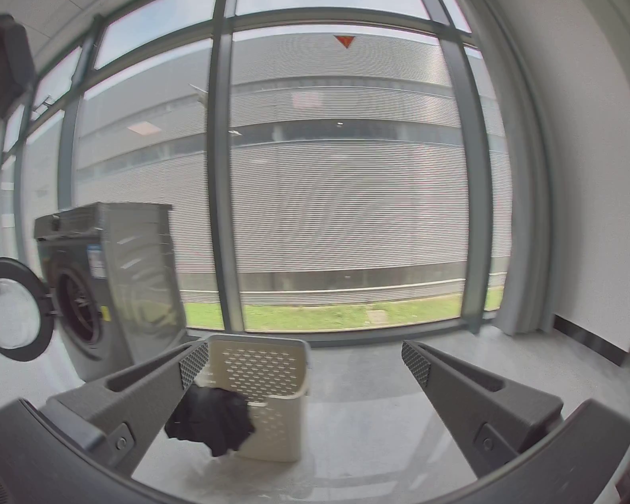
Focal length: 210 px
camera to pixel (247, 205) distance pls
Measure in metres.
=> 1.059 metres
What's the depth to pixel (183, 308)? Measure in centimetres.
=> 86.8 centimetres
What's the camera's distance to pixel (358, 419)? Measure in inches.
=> 26.7 inches
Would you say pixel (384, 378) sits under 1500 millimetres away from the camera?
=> yes
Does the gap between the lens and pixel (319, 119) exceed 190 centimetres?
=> no
